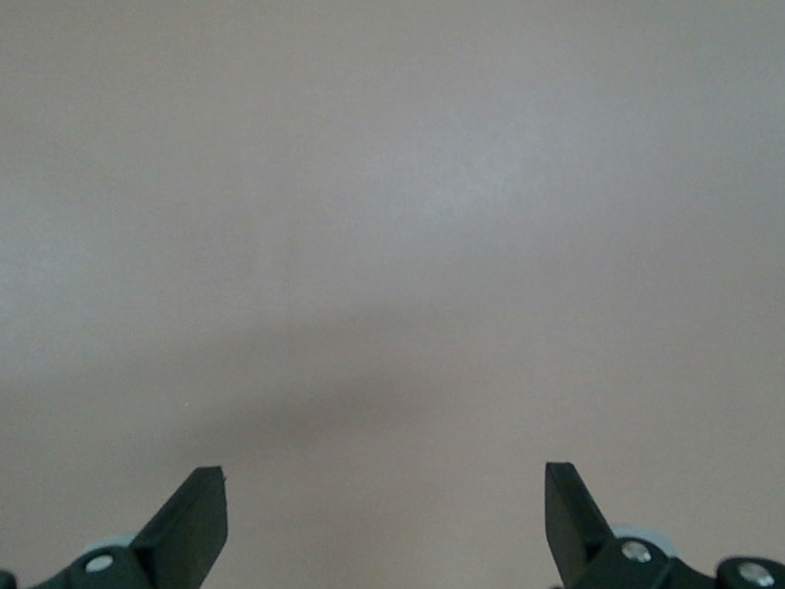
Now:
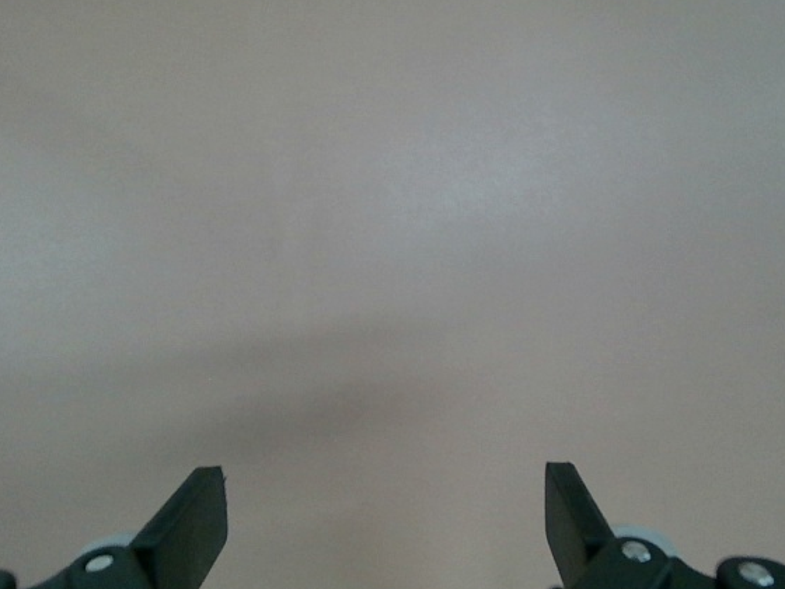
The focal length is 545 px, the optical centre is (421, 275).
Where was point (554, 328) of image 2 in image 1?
[546, 339]
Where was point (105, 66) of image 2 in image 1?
[63, 80]
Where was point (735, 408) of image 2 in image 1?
[737, 415]
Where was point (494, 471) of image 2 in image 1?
[488, 490]
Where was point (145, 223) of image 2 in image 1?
[112, 244]
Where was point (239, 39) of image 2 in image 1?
[203, 47]
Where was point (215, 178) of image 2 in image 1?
[184, 194]
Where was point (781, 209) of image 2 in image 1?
[779, 206]
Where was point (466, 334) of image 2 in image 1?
[454, 348]
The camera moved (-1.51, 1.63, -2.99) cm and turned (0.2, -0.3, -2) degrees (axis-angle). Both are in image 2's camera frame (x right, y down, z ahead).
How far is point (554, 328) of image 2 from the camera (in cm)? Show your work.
In image 1: (546, 339)
Lens distortion: small
With the camera's turn undone = (546, 339) rotated by (-0.2, 0.3, 2) degrees = (547, 345)
Parallax in y = 345 - 328 = 17 px
Pixels from centre = 345 - 275 = 70 px
Depth = (focal length * move down - pixels from centre * move ahead) / parallax = (545 * 1.63 - 70 * (-2.99)) / 17 = (888.35 - (-209.3)) / 17 = 1097.65 / 17 = 64.6 cm
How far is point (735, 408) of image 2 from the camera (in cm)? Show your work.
In image 1: (737, 415)
Lens distortion: small
With the camera's turn undone = (737, 415) rotated by (-0.2, 0.3, 2) degrees = (736, 428)
Parallax in y = 428 - 408 = 20 px
Pixels from centre = 428 - 275 = 153 px
Depth = (focal length * move down - pixels from centre * move ahead) / parallax = (545 * 1.63 - 153 * (-2.99)) / 20 = (888.35 - (-457.47)) / 20 = 1345.82 / 20 = 67.3 cm
